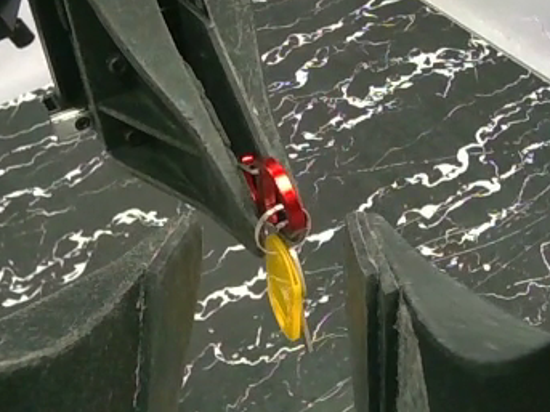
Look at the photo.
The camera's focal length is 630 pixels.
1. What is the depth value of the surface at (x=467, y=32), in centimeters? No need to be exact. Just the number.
80
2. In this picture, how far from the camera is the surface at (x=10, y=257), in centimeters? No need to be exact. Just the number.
61
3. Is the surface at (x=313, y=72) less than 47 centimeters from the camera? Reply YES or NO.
NO
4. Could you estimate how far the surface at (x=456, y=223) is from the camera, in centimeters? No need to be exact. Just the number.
61
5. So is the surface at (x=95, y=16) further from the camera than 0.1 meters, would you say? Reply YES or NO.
YES
